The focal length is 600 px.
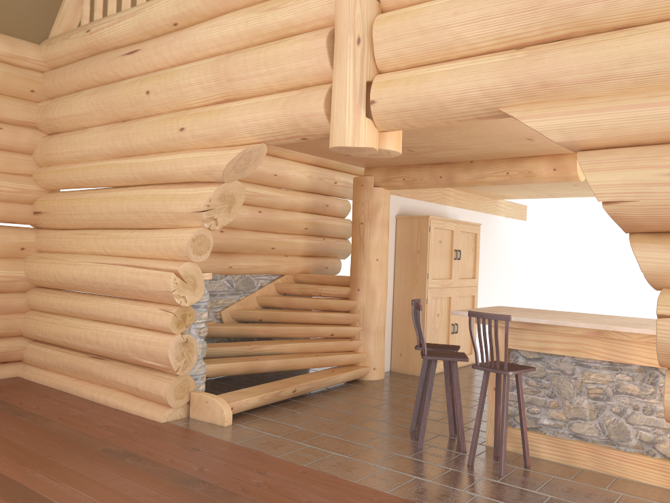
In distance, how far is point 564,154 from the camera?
703 cm

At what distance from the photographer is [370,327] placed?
864 cm

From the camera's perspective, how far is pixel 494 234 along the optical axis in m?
12.4

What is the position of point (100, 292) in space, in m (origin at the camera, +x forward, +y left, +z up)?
(6.92, 2.70, -0.47)

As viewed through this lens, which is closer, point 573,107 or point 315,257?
point 573,107

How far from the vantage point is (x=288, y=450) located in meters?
5.34

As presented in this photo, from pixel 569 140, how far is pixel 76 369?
6.01 m

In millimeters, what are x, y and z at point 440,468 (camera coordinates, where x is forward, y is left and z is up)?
(5045, -882, -1815)

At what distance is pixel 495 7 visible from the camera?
13.3ft

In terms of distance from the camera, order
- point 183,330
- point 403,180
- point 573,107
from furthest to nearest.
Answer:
point 403,180
point 183,330
point 573,107

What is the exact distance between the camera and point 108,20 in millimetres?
7001

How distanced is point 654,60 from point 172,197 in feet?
14.8

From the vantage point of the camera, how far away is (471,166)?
25.4 ft

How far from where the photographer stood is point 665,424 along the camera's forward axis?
16.0ft

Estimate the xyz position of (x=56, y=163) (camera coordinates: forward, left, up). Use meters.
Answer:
(7.74, 3.59, 1.13)

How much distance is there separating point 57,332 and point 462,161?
18.1 feet

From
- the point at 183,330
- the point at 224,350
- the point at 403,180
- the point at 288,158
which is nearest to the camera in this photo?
the point at 183,330

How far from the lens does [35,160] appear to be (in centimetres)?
794

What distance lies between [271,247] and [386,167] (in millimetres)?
2041

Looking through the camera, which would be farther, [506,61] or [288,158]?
[288,158]

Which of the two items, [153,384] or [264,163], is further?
[264,163]

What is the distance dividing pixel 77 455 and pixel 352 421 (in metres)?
2.71

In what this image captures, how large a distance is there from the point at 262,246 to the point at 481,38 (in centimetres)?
519
